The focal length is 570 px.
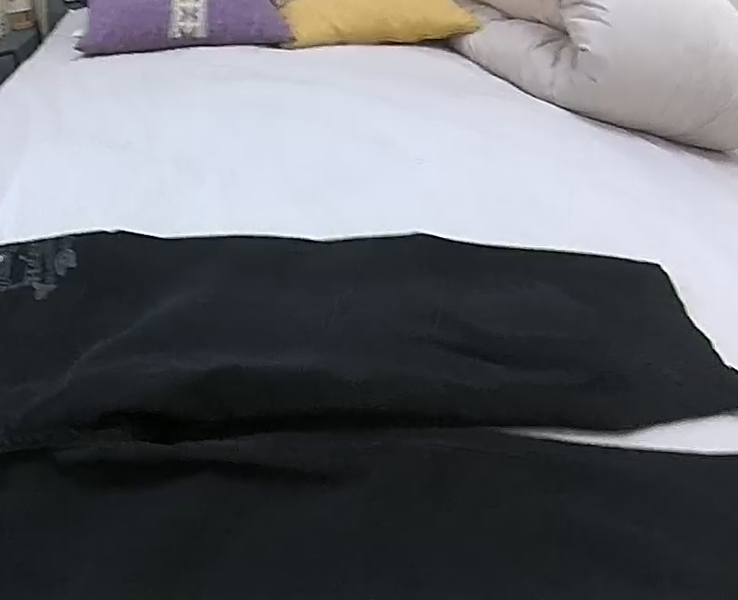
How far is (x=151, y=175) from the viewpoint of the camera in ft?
1.718

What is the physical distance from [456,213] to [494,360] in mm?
209

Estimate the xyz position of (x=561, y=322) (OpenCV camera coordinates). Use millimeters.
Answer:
(143, 10, 408)

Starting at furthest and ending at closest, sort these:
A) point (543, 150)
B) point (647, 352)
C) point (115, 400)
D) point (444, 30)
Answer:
point (444, 30) > point (543, 150) > point (647, 352) > point (115, 400)

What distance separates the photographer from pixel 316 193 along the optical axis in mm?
519

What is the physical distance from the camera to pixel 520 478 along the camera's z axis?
0.289m

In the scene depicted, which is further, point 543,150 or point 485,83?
point 485,83

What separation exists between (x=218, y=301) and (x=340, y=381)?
0.099 m

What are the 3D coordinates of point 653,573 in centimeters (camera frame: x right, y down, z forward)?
(16.1, 13.0, 25.4)

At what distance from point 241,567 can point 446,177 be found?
0.470m

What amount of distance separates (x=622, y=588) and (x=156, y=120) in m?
0.669

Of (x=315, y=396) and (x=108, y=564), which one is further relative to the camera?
(x=315, y=396)

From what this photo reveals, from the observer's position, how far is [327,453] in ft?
0.905

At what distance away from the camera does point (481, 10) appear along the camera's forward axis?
3.693 feet

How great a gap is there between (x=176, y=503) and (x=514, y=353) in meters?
0.232

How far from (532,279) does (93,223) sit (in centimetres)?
36.3

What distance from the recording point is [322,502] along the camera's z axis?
0.831 feet

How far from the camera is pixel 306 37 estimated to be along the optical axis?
3.473 ft

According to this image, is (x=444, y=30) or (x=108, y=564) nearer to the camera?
(x=108, y=564)

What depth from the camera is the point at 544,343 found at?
382 mm

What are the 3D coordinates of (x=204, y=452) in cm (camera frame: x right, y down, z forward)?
(-7.8, 7.2, 25.6)

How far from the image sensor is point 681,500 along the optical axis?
297mm

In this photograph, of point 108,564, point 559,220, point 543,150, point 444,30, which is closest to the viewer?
point 108,564
